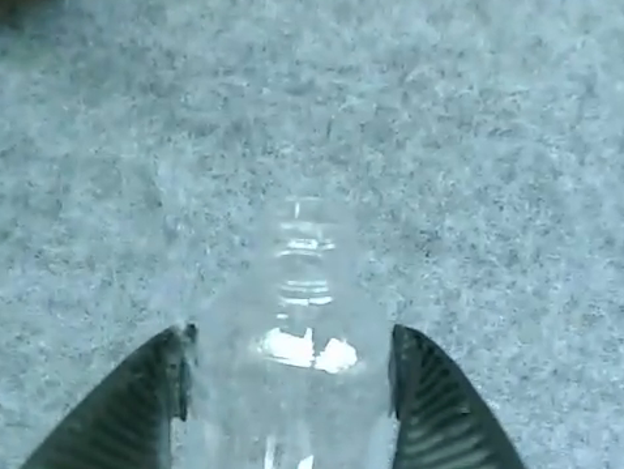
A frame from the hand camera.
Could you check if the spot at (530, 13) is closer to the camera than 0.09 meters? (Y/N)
N

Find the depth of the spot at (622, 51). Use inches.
The camera is 7.7 inches from the spot at (622, 51).

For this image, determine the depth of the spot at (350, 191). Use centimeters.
Somewhere near 19.4 centimeters.

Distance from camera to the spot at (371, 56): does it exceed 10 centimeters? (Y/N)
Y

